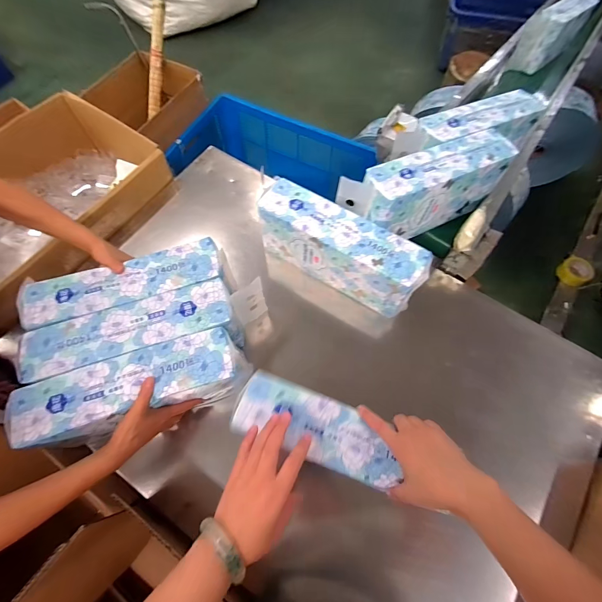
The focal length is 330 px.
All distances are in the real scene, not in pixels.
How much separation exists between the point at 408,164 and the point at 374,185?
94 millimetres

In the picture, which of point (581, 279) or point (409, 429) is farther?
point (581, 279)

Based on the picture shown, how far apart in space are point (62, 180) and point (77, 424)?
790 millimetres

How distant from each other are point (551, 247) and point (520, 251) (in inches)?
6.03

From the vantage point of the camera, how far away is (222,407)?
0.699 m

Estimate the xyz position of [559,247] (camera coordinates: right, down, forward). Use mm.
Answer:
(1285, -267, 1658)

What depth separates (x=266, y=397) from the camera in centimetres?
51.4

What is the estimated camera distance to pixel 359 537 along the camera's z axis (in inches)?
27.03

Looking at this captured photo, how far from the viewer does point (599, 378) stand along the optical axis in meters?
0.676

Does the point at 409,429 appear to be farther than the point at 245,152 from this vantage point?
No

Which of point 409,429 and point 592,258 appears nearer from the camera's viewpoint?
point 409,429

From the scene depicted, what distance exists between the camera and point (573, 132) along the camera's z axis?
1603 millimetres

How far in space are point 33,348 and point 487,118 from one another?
3.246 ft

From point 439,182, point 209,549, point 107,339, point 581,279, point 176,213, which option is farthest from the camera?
point 581,279

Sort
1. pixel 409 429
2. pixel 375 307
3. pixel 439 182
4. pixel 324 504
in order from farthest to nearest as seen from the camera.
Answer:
pixel 324 504 > pixel 375 307 > pixel 439 182 > pixel 409 429

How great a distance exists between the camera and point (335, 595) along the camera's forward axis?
60.9 cm

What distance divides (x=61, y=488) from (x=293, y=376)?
414mm

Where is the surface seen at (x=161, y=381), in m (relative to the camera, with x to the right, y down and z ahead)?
(-0.219, 0.125, 0.522)

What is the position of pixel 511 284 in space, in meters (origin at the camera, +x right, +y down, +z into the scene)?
(1.146, -0.091, 1.820)

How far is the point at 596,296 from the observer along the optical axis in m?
1.549

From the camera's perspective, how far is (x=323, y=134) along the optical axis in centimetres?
143.7

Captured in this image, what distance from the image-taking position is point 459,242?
710 millimetres

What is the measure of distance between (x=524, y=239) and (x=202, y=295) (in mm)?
1924
